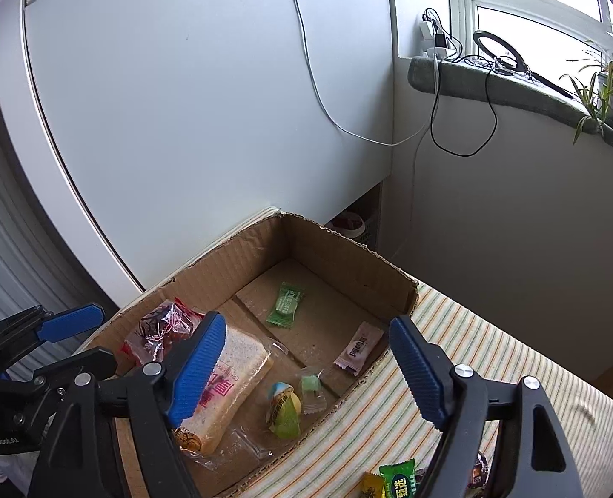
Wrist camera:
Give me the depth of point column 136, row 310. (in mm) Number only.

195

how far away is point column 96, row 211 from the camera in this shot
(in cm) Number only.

21.2

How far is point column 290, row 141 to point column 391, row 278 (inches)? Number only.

10.8

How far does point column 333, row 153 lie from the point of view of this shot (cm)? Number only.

46.0

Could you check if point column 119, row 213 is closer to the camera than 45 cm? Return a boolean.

True

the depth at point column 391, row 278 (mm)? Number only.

198

